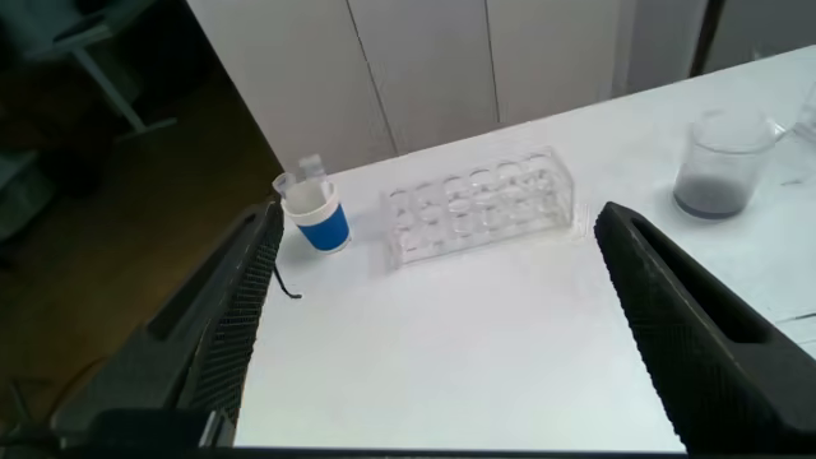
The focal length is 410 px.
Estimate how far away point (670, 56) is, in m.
1.253
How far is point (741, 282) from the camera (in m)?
0.423
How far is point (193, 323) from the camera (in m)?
0.076
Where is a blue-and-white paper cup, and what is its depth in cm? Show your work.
Pixel: (313, 211)
Opposite edges: (296, 185), (346, 242)
Size in pixels = sqrt((346 - 296)^2 + (242 - 185)^2) = 76 px
Real size ≈ 10.9 cm
Distance from the camera = focal length * real size / size in pixels = 410 * 10.9 / 76 = 58.8 cm
